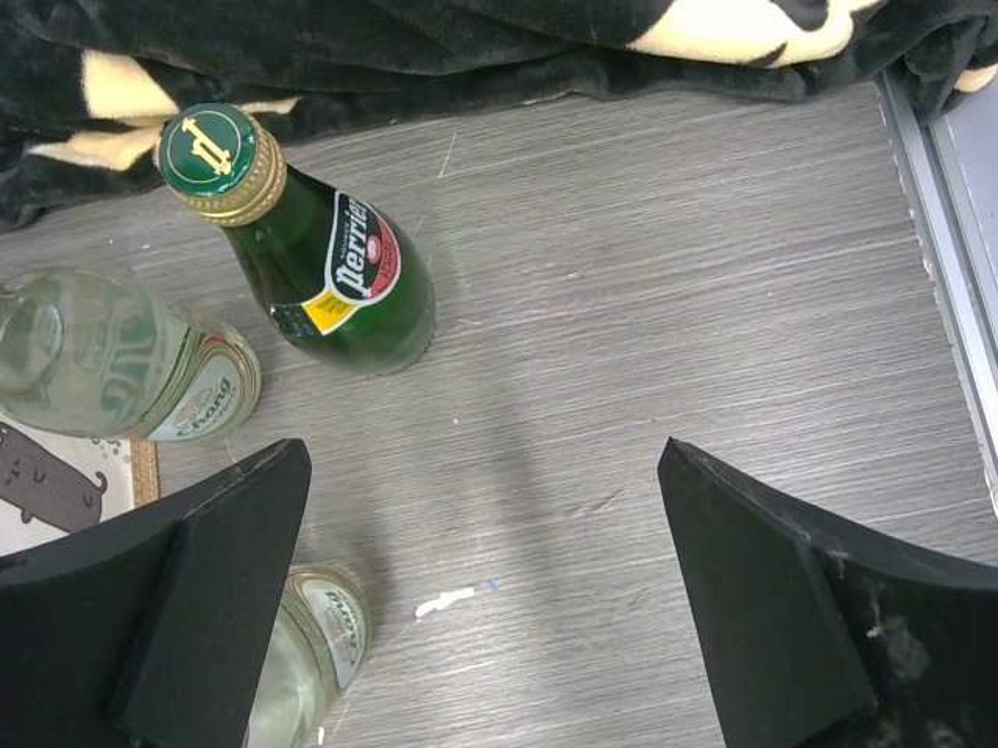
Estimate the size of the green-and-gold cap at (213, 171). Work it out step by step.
Physical size ≈ 2.6 cm
Opposite edges: (184, 201), (259, 126)
Size in the image = sqrt((259 - 184)^2 + (201 - 126)^2) = 106 px
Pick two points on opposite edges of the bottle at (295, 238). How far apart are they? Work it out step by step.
Physical size ≈ 4.6 cm
Opposite edges: (254, 294), (333, 188)
Size in the image = sqrt((333 - 254)^2 + (294 - 188)^2) = 132 px
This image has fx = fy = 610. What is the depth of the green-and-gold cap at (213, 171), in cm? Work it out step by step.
Depth = focal length * physical size / size in the image = 610 * 2.6 / 106 = 15.0 cm
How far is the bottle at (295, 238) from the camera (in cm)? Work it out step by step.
Depth = focal length * physical size / size in the image = 610 * 4.6 / 132 = 21.3 cm
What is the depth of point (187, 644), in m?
0.092
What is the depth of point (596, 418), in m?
0.317
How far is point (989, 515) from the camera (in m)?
0.299
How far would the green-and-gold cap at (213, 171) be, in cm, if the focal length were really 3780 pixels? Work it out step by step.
Depth = focal length * physical size / size in the image = 3780 * 2.6 / 106 = 92.7 cm
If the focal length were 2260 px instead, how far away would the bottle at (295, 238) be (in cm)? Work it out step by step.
Depth = focal length * physical size / size in the image = 2260 * 4.6 / 132 = 78.8 cm
